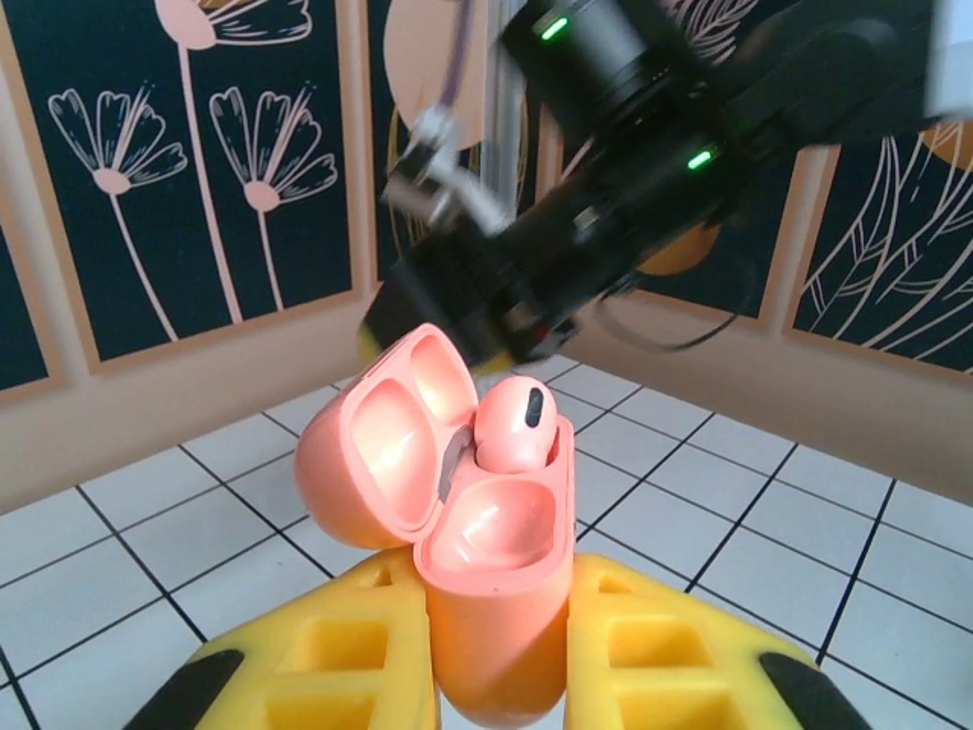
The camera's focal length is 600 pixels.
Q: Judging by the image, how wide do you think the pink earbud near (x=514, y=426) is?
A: To fit around the pink earbud near (x=514, y=426), the fingers should spread 0.6 inches.
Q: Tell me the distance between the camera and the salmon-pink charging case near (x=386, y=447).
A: The salmon-pink charging case near (x=386, y=447) sits 3.5 inches from the camera.
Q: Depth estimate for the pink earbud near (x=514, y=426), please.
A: The camera depth at the pink earbud near (x=514, y=426) is 4.2 inches.
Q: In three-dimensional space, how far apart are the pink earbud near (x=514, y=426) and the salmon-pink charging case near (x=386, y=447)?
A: The segment joining the pink earbud near (x=514, y=426) and the salmon-pink charging case near (x=386, y=447) has a length of 1.0 inches.
